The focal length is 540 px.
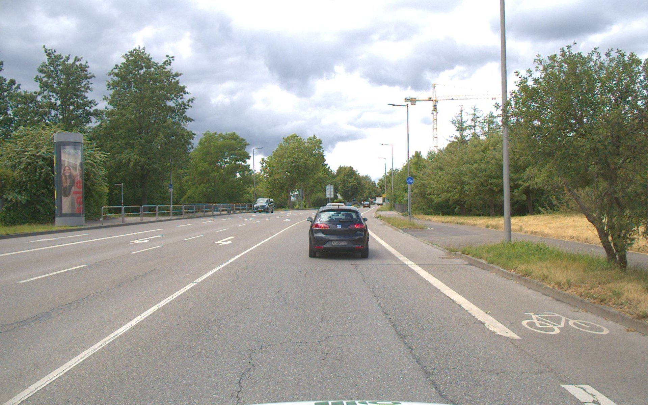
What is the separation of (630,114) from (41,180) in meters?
33.2

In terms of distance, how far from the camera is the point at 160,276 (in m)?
11.5

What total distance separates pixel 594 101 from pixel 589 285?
9.60 ft

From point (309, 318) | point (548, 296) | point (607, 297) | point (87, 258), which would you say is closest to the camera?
point (309, 318)

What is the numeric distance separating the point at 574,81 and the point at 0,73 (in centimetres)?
5992

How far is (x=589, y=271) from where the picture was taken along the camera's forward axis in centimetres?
949

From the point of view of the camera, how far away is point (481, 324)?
7.00 meters

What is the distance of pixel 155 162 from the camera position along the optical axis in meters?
48.2

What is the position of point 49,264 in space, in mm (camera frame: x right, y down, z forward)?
(-6960, 1551, 13569)

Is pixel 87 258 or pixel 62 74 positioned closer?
pixel 87 258

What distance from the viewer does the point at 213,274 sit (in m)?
11.8

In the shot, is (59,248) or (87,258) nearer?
(87,258)

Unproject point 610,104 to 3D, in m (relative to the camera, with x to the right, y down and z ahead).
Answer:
(3.94, -1.26, 7.63)

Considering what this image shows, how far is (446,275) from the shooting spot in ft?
38.4

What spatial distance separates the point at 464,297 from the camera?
9.02m

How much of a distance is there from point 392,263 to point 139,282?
6.41 meters

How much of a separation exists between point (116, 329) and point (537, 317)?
5517 mm

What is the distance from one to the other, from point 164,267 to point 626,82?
10.2 m

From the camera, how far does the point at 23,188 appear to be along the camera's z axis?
3202 centimetres

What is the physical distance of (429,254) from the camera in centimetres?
1685

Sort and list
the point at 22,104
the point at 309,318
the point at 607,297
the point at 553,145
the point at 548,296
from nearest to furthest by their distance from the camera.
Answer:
the point at 309,318, the point at 607,297, the point at 553,145, the point at 548,296, the point at 22,104

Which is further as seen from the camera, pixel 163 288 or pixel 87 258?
pixel 87 258

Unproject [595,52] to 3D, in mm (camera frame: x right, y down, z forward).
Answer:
(4280, -2249, 8775)
